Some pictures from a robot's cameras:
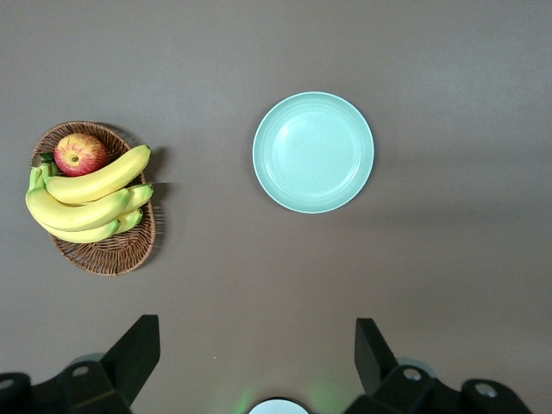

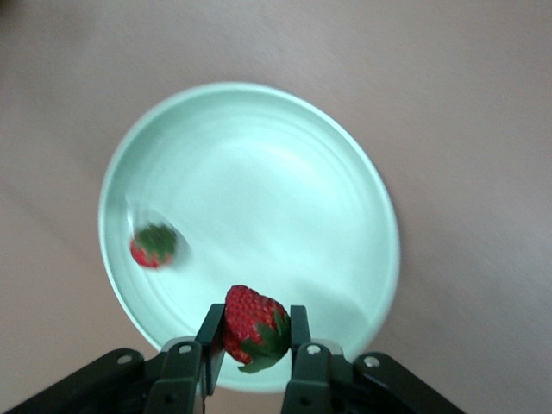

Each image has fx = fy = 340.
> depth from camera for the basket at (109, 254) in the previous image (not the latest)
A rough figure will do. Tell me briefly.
63 cm, roughly.
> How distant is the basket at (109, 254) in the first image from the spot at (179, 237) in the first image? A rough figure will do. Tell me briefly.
roughly 14 cm
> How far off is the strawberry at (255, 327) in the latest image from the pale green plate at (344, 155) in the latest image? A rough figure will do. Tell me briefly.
Roughly 11 cm in a straight line.
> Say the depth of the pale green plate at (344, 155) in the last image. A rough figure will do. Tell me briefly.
20 cm.
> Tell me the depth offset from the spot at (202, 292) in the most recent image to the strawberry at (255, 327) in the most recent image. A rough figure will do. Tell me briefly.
Roughly -11 cm.
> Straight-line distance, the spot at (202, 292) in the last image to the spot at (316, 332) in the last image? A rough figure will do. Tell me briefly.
About 9 cm.
